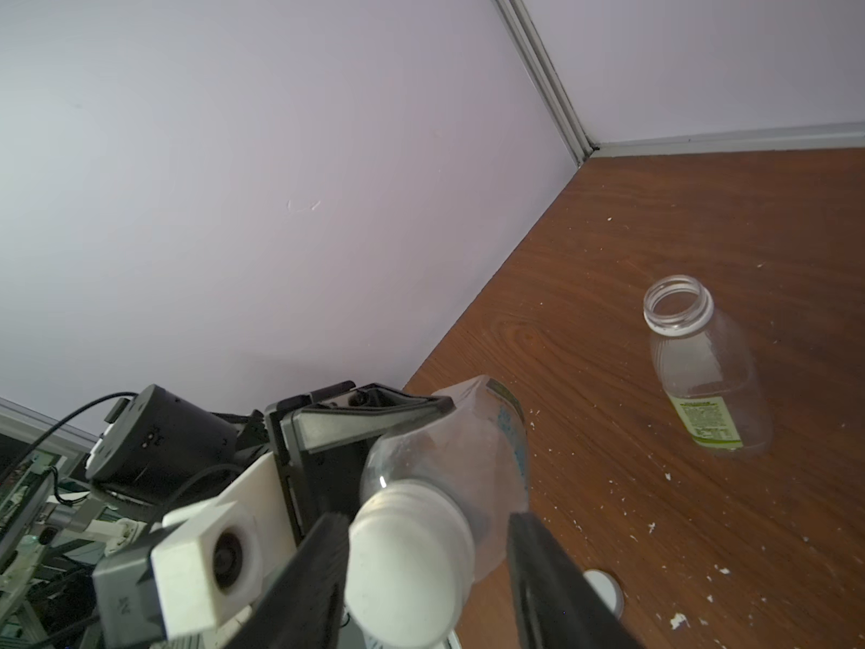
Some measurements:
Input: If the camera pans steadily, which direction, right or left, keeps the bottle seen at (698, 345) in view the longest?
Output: right
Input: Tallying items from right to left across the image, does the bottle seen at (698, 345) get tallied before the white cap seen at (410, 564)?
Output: yes
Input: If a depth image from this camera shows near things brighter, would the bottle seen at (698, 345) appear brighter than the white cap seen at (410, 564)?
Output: no
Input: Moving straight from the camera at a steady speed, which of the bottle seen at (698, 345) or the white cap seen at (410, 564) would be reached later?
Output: the bottle
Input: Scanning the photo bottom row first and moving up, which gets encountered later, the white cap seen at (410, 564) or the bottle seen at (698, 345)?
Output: the bottle
